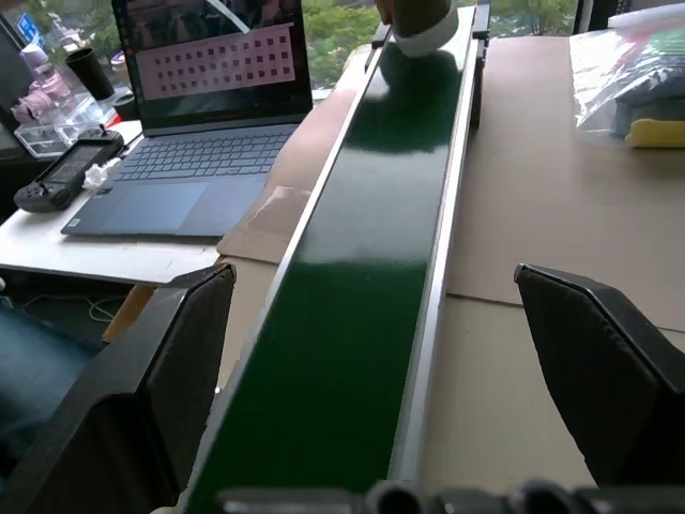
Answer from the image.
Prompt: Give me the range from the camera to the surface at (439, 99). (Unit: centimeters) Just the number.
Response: 32.2

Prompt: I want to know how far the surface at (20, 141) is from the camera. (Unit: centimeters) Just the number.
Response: 100.6

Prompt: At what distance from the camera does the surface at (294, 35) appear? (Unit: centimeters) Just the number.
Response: 53.5

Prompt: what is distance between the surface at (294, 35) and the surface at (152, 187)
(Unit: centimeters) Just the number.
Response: 27.8

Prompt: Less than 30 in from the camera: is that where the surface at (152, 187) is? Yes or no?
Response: yes

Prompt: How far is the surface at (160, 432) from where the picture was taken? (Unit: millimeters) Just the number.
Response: 63

